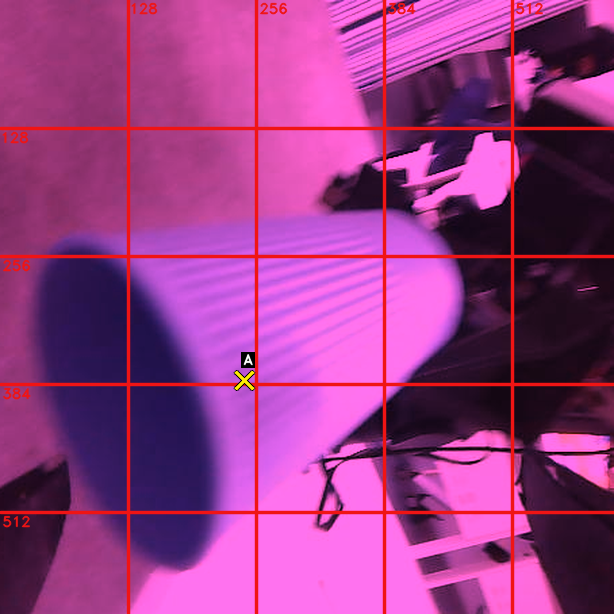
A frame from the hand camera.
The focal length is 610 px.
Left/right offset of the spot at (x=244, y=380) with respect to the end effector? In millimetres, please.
The left-right offset of the spot at (x=244, y=380) with respect to the end effector is 9 mm left.

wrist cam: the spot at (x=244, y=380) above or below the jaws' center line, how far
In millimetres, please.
Relative to where the jaws point in the wrist view, the spot at (x=244, y=380) is 27 mm up.

